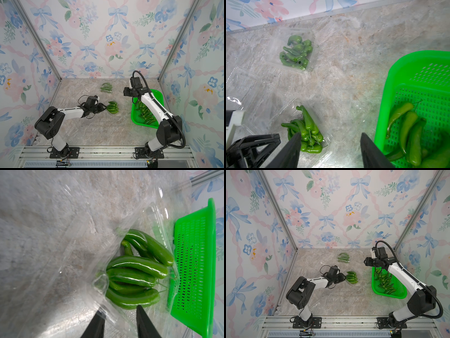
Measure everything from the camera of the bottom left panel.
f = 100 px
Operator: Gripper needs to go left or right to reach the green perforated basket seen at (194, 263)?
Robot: Right
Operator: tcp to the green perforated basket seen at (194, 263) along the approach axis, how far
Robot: 153 mm
